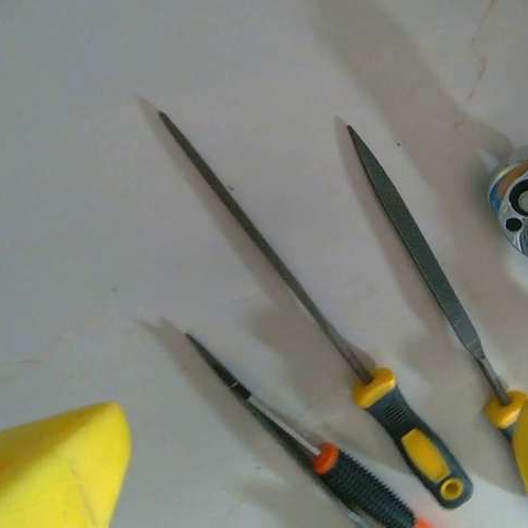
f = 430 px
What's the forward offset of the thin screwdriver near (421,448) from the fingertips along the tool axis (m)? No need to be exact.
Approximately 0.04 m.

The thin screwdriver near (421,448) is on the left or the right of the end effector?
Pretty sure it's right.

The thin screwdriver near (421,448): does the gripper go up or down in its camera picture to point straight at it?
Camera frame says down.

